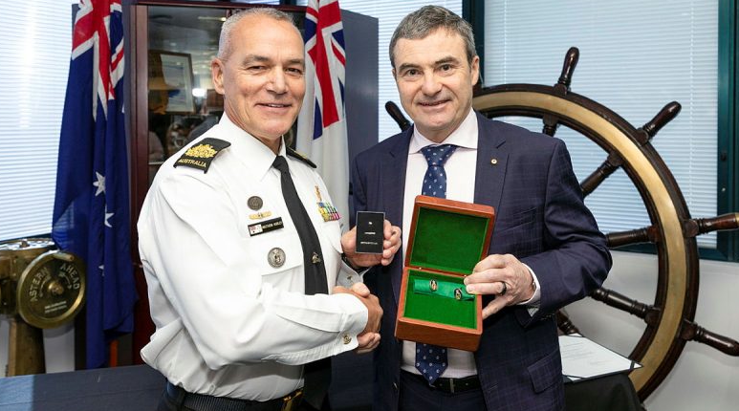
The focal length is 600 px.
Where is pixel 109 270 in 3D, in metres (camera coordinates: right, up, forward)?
(-1.21, -0.30, 2.78)

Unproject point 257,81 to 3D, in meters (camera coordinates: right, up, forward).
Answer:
(-0.25, 0.28, 1.34)

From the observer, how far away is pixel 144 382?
1.90m

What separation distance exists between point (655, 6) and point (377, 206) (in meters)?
2.14

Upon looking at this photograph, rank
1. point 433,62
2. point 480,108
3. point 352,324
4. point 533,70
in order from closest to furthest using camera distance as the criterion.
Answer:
point 352,324 → point 433,62 → point 480,108 → point 533,70

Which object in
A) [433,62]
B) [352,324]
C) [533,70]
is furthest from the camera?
[533,70]

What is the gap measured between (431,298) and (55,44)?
9.47ft

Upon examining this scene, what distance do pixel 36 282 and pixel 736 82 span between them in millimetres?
3244

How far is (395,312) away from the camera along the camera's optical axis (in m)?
1.50

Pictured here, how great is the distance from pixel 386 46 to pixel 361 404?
2799 millimetres

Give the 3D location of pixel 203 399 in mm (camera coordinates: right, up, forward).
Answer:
(-347, -403, 1248)

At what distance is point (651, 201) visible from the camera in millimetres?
2264

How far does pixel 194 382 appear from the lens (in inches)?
48.7

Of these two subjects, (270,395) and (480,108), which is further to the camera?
(480,108)

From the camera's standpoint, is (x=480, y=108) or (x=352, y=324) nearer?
(x=352, y=324)

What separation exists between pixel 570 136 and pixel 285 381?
240cm

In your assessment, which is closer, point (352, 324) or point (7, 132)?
point (352, 324)

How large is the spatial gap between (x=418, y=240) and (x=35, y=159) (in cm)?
265

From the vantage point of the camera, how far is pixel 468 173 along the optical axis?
154 cm

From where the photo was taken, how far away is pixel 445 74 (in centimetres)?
152

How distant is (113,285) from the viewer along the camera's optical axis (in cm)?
279

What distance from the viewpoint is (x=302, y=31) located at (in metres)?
3.38

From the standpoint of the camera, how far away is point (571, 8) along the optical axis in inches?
126
